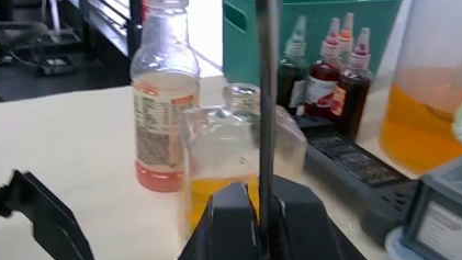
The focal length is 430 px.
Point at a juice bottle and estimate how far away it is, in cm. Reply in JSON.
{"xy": [326, 69], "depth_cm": 51.1}
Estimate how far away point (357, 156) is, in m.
0.457
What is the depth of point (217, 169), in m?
0.317
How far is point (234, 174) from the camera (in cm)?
31.9
